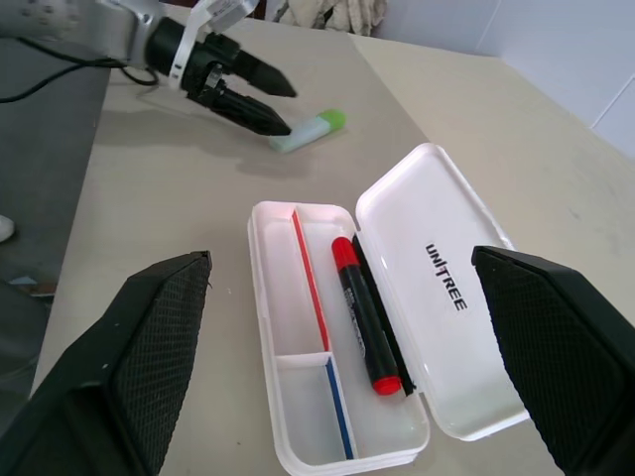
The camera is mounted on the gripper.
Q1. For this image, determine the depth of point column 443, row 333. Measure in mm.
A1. Approx. 247 millimetres.

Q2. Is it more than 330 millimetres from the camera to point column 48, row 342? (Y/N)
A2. N.

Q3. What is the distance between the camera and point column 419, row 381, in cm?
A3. Approx. 24 centimetres.

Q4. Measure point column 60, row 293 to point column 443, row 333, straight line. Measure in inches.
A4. Approx. 10 inches.

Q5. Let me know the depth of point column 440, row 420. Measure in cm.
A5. Approx. 22 centimetres.

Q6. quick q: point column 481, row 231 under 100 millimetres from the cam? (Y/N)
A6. N.

